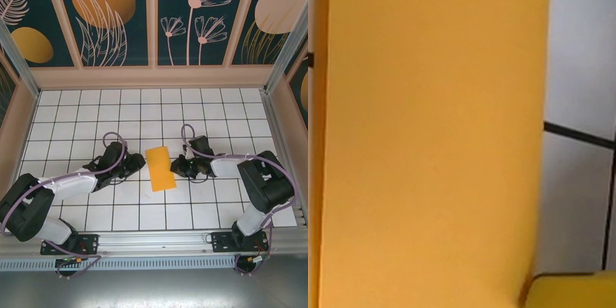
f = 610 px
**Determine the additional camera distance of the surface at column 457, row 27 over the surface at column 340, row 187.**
2.9 cm.

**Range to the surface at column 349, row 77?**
16.6 cm.

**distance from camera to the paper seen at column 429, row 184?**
19.0 cm.

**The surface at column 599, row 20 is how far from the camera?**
26.8 cm.

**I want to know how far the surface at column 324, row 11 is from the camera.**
15.8 cm.

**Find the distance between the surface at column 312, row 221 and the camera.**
16.0 cm.

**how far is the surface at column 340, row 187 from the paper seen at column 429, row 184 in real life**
3.3 cm.

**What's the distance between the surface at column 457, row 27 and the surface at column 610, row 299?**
9.9 cm.

